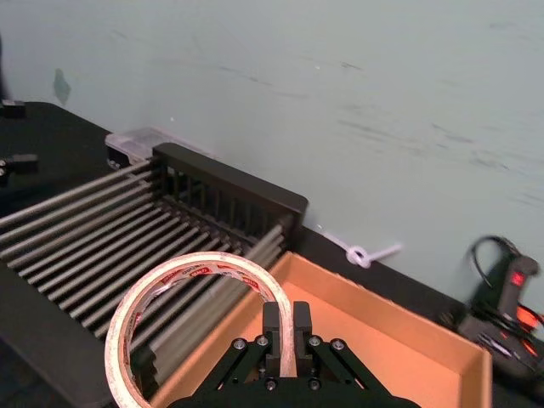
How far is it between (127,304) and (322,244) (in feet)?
0.99

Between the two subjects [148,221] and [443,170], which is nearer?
[443,170]

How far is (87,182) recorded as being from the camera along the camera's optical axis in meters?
0.49

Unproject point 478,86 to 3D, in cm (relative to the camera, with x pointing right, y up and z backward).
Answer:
(18.1, 10.9, -29.3)

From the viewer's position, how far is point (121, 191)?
39.3 cm

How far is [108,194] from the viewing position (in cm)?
37.5

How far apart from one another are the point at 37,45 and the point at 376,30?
729 millimetres

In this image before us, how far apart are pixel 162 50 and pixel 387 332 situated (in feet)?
1.60

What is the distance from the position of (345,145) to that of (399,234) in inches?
4.81

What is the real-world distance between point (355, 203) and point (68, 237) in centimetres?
32.5

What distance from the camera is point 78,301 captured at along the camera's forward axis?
0.31 metres

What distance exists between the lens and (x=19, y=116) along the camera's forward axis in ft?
1.15

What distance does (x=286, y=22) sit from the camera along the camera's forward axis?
0.37 metres

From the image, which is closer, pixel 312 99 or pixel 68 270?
pixel 68 270

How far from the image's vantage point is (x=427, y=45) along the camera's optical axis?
0.996 ft

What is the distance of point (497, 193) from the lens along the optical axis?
0.32 meters

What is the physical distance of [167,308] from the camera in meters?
0.32

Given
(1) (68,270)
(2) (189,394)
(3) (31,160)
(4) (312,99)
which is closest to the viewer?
(2) (189,394)

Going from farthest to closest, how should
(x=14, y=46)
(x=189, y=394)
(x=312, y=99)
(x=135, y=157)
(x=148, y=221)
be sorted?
(x=14, y=46), (x=135, y=157), (x=148, y=221), (x=312, y=99), (x=189, y=394)

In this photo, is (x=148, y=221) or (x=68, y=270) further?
(x=148, y=221)

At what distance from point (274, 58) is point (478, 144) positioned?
0.792 ft

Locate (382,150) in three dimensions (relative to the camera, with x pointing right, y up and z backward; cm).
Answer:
(11.9, 6.3, -36.5)

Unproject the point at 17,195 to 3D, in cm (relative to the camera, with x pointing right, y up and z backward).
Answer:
(-34.6, 1.9, -44.7)
